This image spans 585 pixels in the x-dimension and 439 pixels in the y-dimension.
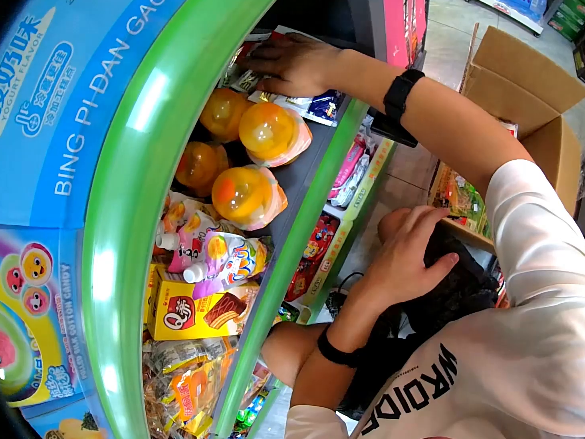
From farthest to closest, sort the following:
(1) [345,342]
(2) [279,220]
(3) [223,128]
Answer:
(2) [279,220] → (3) [223,128] → (1) [345,342]

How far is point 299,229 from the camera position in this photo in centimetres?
37.8

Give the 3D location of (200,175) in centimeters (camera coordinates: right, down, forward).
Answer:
(-13.8, -6.3, 34.4)

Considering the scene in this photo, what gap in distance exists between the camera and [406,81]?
0.699 feet

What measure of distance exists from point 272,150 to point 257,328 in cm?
29.4

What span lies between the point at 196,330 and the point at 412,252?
317mm

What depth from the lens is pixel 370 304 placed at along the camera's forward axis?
287mm

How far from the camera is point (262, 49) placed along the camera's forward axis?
338 mm

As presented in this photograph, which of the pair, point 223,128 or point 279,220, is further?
point 279,220

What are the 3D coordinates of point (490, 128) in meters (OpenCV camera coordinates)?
(0.191, -0.092, 0.172)

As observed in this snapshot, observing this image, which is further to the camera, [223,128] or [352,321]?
[223,128]

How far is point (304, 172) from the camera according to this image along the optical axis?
36.9cm

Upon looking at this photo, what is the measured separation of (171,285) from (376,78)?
0.348 metres

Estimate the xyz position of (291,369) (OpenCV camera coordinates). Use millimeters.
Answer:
(-12, 253, 363)

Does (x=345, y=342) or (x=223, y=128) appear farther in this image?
(x=223, y=128)

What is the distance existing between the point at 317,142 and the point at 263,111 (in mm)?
105

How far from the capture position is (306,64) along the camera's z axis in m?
0.295

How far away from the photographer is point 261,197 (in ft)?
1.009

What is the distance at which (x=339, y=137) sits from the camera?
1.178ft

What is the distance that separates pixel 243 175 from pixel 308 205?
117 mm

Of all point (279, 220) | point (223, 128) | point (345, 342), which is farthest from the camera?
point (279, 220)

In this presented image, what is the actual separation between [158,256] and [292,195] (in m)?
0.220

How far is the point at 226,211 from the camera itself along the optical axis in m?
0.297
